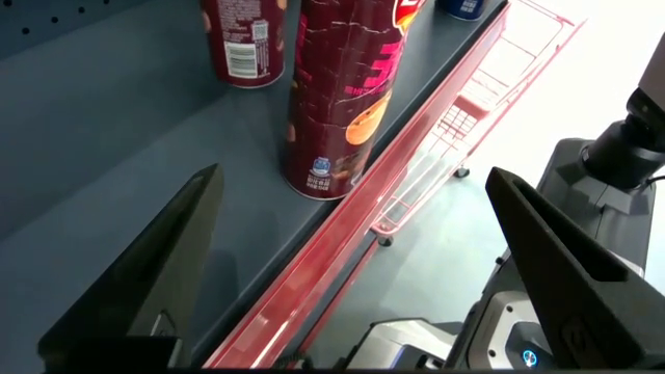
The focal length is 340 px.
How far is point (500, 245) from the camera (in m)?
1.439
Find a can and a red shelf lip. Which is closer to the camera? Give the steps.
Can: pixel (351, 30), depth ~ 15.5 cm
Red shelf lip: pixel (255, 343), depth ~ 22.0 cm
Depths: 15.5 < 22.0
Closer to the camera: can
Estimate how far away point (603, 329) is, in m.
0.075
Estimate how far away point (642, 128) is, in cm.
43.4
